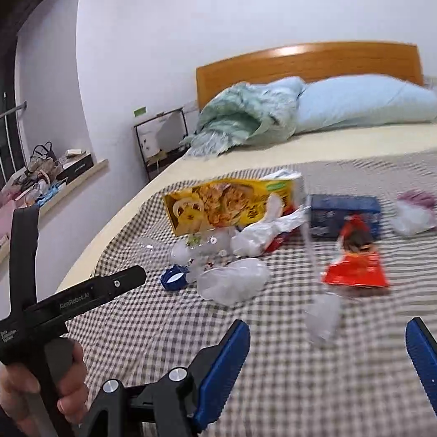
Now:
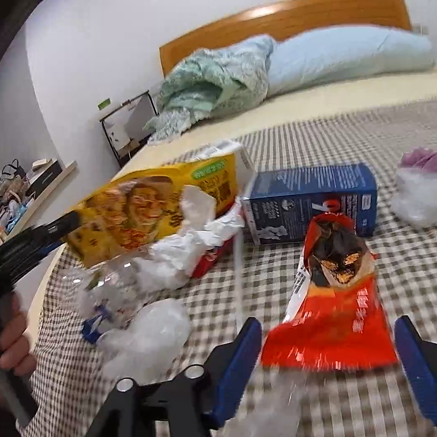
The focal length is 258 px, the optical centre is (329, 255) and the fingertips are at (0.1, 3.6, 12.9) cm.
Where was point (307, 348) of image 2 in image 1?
[344, 276]
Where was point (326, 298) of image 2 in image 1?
[354, 256]
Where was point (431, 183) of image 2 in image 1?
[416, 211]
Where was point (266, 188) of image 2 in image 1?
[319, 203]
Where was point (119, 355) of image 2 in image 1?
[218, 283]
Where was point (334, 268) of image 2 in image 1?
[358, 247]
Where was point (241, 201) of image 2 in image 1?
[304, 208]
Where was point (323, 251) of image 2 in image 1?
[351, 240]
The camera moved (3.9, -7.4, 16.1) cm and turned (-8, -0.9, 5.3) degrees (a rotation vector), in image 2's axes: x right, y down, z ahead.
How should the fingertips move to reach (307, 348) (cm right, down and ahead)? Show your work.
Same point in image 1: (344, 276)
Lens distortion: small
Corrected for the turn = (344, 276) rotated by (8, 0.9, -5.3) degrees = (348, 238)
Parallax in y = 238 − 348 = -110 px
Pixels from centre = 238 − 255 = -17 px
Depth = (focal length × move down − pixels from centre × move ahead) / parallax = (258 × (-7.4) − (-17) × 16.1) / (-110) = (-1909.2 − (-273.7)) / (-110) = -1635.5 / (-110) = 14.9 cm
Right of the camera ≈ -1.3 cm
Down from the camera ≈ 5.6 cm
Offset = (right, down, depth) − fingertips = (-1.3, 5.6, 14.9) − (0.1, 3.6, 12.9) = (-1.4, 2.0, 2.0) cm
Would closing now pinch that exact spot? no
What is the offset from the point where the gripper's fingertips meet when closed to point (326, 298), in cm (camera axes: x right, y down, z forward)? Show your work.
Same point in image 1: (354, 256)
Lens distortion: small
Corrected for the turn = (354, 256) rotated by (8, 0.9, -5.3) degrees = (357, 217)
Parallax in y = 217 − 298 = -81 px
Pixels from centre = 217 − 255 = -38 px
Depth = (focal length × move down − pixels from centre × move ahead) / parallax = (258 × (-7.4) − (-38) × 16.1) / (-81) = (-1909.2 − (-611.8)) / (-81) = -1297.4 / (-81) = 16.0 cm
Right of the camera = (x − centre x) × depth / focal length = (326 − 329) × 16.0 / 258 = -0.2 cm
Down from the camera = (y − centre y) × depth / focal length = (298 − 255) × 16.0 / 258 = 2.7 cm
Offset = (right, down, depth) − fingertips = (-0.2, 2.7, 16.0) − (0.1, 3.6, 12.9) = (-0.3, -0.9, 3.1) cm
Would closing now pinch that exact spot? no
